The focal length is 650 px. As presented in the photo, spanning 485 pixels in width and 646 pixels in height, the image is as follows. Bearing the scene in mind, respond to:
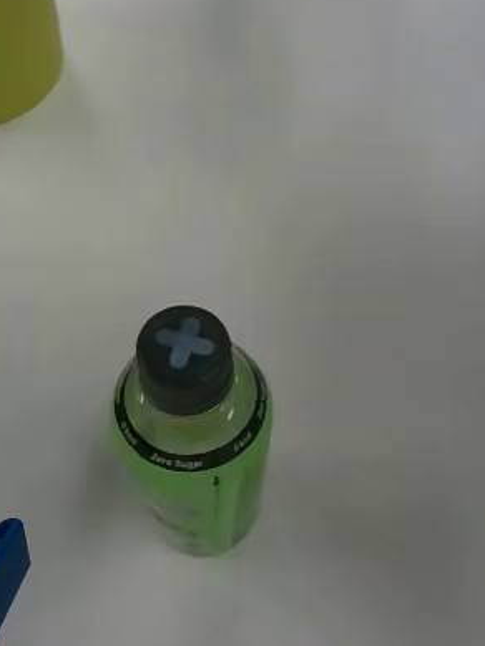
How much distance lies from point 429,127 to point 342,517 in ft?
1.101

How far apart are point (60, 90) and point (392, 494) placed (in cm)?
41.7

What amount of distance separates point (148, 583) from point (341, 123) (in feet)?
1.254

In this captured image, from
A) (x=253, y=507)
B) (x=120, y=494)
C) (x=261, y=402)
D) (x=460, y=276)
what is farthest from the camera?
(x=460, y=276)

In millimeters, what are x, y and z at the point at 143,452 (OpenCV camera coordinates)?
(-35, 46, 230)

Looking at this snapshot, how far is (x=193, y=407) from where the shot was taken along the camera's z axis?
0.690 feet

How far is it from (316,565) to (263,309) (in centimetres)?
17.2

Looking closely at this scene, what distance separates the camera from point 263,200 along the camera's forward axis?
499 millimetres

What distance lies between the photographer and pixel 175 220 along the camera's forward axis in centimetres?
48.8

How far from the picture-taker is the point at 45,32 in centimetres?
51.5

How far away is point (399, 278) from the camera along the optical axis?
466 mm

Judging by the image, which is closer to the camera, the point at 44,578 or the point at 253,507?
the point at 253,507

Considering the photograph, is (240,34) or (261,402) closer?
(261,402)

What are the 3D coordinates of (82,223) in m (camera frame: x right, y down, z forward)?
(-0.117, -0.072, 0.485)

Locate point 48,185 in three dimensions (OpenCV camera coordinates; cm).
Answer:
(-14.6, -10.4, 50.3)

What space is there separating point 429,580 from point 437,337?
16.0cm

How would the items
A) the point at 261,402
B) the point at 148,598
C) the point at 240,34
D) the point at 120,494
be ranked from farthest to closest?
1. the point at 240,34
2. the point at 120,494
3. the point at 148,598
4. the point at 261,402

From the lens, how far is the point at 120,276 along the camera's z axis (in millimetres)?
462

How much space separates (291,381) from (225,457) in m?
0.197

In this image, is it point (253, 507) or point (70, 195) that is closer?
point (253, 507)

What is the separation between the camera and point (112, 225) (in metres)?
0.485

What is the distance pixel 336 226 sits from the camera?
48.8cm

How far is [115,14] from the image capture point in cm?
60.5
